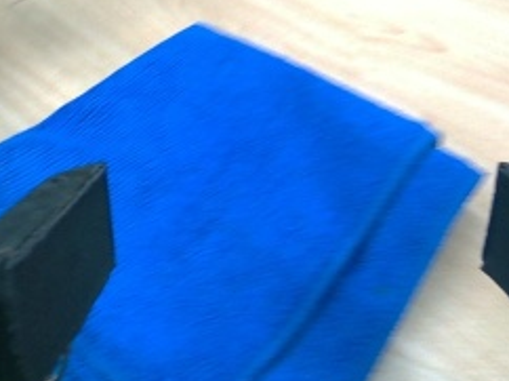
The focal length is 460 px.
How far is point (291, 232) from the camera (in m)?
0.16
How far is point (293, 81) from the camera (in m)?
0.20
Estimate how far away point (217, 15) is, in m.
0.28
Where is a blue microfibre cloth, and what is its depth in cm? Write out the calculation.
Position in the image: (289, 192)
Opposite edges: (77, 340), (389, 111)
Size in the image = sqrt((389 - 77)**2 + (340 - 111)**2) = 387 px
True size ~ 13.7 cm
Distance = focal length * true size / size in the image = 460 * 13.7 / 387 = 16.3 cm
